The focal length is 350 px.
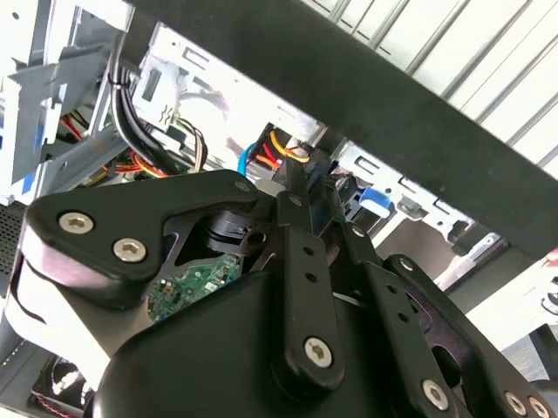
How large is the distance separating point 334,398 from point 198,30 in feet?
0.457

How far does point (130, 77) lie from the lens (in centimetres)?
19.6

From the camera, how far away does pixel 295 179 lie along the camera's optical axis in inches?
5.40

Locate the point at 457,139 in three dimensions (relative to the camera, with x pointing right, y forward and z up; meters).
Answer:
(0.080, 0.153, 0.030)

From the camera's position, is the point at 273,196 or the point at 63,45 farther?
the point at 63,45

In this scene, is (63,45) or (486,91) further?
(486,91)

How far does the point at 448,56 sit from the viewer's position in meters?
0.268

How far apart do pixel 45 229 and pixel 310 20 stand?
0.390 ft

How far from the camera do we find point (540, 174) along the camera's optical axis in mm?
157

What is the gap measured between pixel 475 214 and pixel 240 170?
0.416 feet

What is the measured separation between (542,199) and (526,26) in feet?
0.554

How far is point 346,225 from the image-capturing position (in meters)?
0.125

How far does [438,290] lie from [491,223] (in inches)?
3.30

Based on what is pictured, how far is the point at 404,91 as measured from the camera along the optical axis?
14.5 centimetres

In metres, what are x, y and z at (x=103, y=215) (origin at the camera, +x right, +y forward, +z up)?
(-0.038, 0.075, -0.002)

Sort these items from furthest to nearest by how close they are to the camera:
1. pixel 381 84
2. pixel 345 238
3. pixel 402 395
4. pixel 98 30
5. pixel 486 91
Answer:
pixel 486 91, pixel 98 30, pixel 381 84, pixel 345 238, pixel 402 395

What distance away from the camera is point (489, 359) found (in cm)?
8.7

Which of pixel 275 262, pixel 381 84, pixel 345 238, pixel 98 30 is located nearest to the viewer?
pixel 275 262

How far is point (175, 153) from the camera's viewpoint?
0.357 meters

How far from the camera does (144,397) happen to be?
0.051 metres

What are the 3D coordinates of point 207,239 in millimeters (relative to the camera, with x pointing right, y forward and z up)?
(-22, 108, -10)

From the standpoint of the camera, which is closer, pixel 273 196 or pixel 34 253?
pixel 34 253

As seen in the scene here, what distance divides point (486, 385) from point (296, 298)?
2.00 inches
